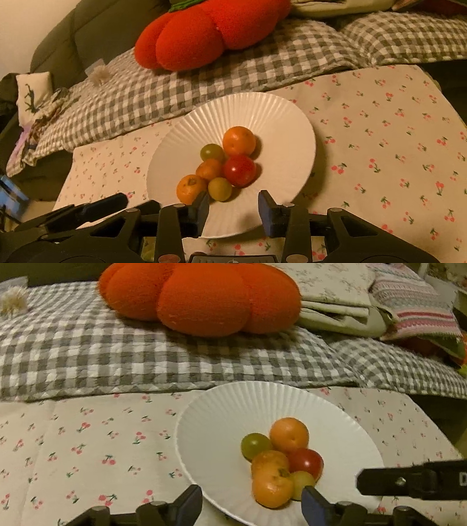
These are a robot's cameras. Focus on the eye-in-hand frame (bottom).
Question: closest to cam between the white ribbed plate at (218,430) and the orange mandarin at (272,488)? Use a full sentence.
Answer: Between the white ribbed plate at (218,430) and the orange mandarin at (272,488), the lens is nearest to the orange mandarin.

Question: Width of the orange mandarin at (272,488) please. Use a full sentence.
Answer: Side to side, the width of the orange mandarin at (272,488) is about 1.4 inches.

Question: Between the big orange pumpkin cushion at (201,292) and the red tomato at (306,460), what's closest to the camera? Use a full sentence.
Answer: Looking at the big orange pumpkin cushion at (201,292) and the red tomato at (306,460), what sits nearer the lens is the red tomato.

